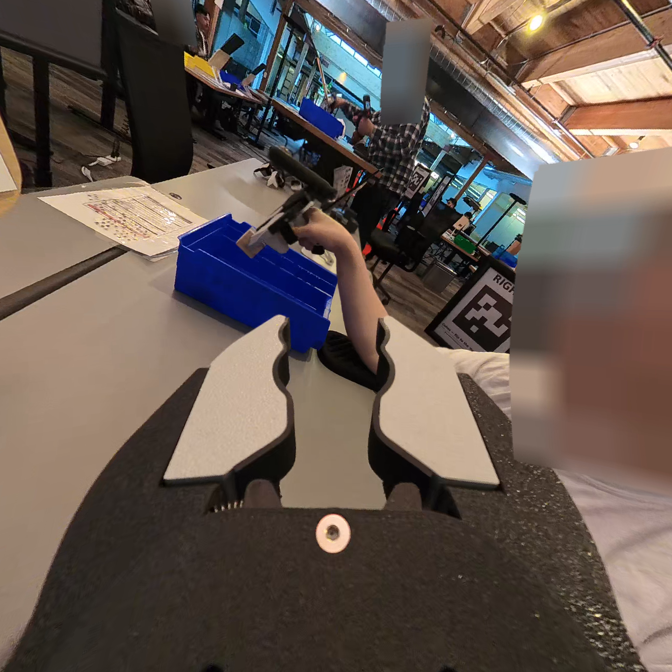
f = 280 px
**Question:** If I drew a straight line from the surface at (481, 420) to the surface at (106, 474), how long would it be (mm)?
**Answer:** 91 millimeters

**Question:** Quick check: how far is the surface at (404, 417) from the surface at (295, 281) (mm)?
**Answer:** 630 millimeters

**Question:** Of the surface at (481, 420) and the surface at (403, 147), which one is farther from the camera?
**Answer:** the surface at (403, 147)

